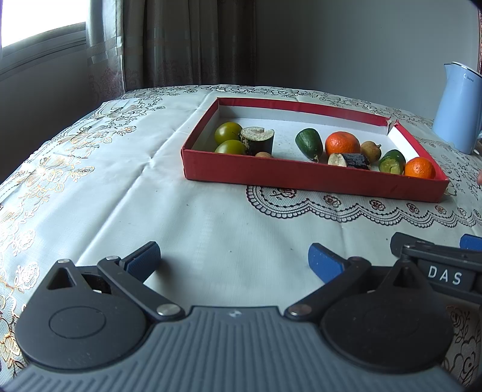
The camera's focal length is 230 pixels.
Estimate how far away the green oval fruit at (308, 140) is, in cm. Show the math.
Actual span ≈ 3.9 cm
Edges: (302, 130), (319, 159)
Span in pixels = √((319 − 302)² + (159 − 130)²) = 34 px
Depth = focal length × actual span ÷ span in pixels = 230 × 3.9 ÷ 34 = 26.4 cm
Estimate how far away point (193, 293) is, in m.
0.13
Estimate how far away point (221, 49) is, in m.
0.98
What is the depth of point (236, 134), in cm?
24.3
